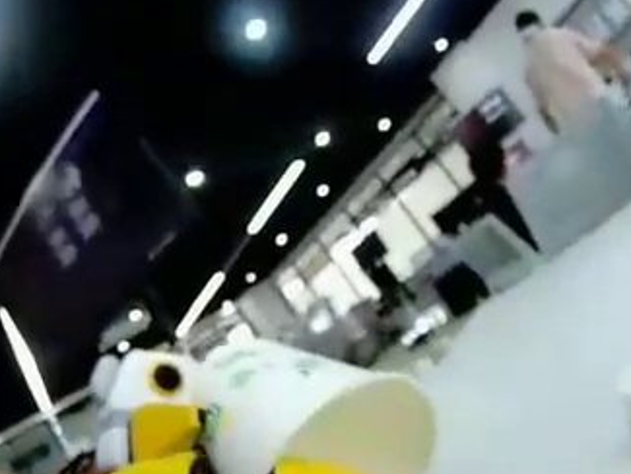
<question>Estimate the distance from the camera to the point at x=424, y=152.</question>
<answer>5.69m</answer>
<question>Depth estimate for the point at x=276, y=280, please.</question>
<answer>5.96m</answer>
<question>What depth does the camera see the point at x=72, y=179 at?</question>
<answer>0.68m</answer>
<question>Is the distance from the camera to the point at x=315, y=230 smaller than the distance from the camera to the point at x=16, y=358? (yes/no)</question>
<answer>no</answer>
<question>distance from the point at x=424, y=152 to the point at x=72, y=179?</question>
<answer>5.51m</answer>
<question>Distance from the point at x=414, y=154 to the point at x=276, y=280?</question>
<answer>2.72m</answer>
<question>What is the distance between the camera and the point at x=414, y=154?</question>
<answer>5.77m</answer>
